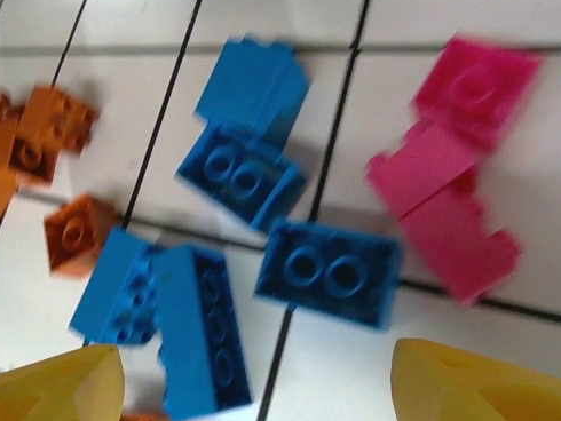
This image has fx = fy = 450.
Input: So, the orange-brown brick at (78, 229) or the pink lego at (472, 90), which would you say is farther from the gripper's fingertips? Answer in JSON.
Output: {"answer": "orange-brown brick"}
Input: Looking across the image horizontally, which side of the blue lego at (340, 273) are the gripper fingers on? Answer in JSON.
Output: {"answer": "left"}
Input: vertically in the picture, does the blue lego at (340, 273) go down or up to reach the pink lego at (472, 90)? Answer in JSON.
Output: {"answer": "up"}
